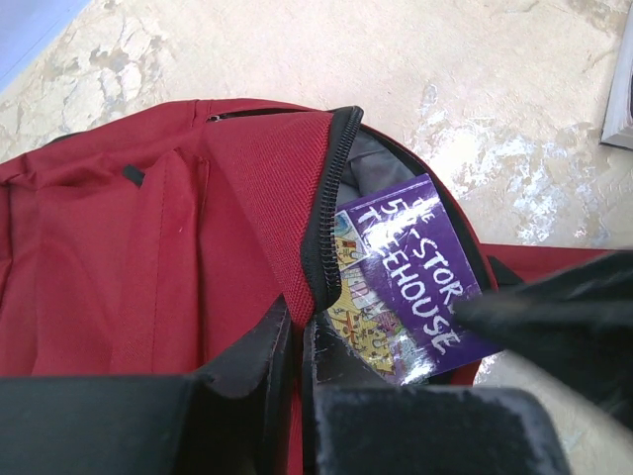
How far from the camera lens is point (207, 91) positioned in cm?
38.7

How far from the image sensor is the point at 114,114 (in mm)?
397

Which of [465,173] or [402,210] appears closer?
[402,210]

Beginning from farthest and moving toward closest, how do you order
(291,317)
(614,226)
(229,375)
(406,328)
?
1. (614,226)
2. (406,328)
3. (291,317)
4. (229,375)

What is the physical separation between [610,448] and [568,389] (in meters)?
0.228

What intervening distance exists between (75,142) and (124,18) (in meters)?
0.177

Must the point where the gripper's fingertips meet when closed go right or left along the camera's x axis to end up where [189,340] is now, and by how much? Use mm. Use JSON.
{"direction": "left", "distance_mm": 84}

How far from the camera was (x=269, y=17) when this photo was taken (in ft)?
1.293

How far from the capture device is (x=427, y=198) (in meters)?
0.275

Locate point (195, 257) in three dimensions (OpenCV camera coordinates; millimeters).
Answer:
(-95, 13, 286)

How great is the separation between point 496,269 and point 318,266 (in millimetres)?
210

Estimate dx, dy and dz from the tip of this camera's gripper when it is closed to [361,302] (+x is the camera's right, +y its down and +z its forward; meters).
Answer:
(0.035, 0.018, 0.117)

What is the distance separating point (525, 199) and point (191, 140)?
28.8 cm

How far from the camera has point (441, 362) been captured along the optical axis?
24.9 centimetres

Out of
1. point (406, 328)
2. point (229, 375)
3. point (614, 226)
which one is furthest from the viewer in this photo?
point (614, 226)

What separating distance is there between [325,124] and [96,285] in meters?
0.264

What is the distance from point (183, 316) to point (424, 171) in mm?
207

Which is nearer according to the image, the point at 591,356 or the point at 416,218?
the point at 591,356

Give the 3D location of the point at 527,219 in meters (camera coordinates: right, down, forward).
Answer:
(0.172, -0.018, 0.323)

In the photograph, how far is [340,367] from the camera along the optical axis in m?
0.081

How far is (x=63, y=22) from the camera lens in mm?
431

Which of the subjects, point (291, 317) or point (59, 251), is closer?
point (291, 317)

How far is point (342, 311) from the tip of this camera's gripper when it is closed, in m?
0.121

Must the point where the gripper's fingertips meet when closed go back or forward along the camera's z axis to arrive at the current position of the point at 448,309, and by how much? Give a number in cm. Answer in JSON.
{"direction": "forward", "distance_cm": 10.8}

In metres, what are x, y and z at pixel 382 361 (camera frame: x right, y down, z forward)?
(0.039, 0.080, 0.254)

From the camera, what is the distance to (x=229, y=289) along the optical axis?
271mm

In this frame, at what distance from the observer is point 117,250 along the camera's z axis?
0.313 m
